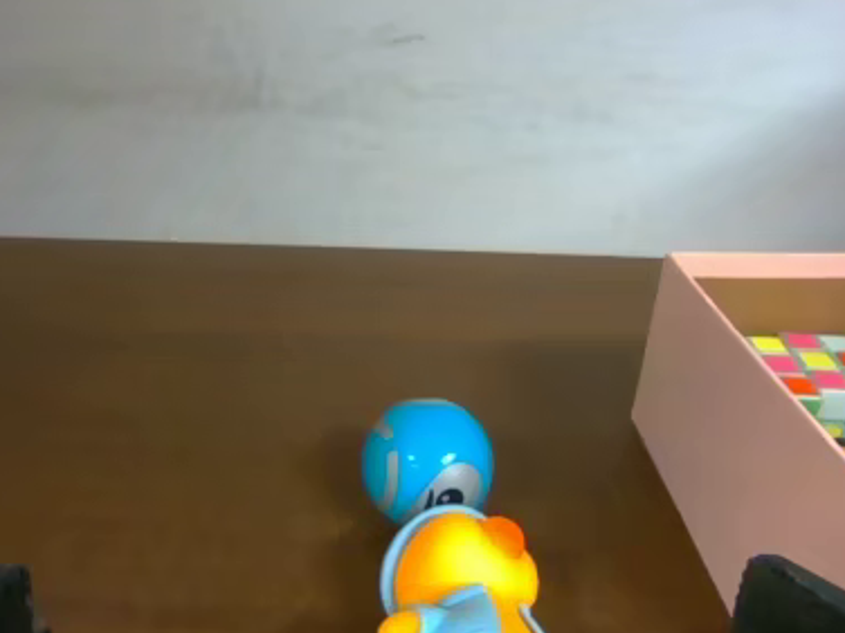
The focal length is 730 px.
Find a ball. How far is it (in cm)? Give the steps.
Location: (425, 450)
Endpoints: (363, 469), (489, 446)
Size in pixels = sqrt((489 - 363)^2 + (469 - 446)^2) = 128 px
True size: about 5.7 cm
Distance = focal length * true size / size in pixels = 730 * 5.7 / 128 = 32.5 cm
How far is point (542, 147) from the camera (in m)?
0.586
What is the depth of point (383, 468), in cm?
32.1
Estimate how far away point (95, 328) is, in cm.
51.0
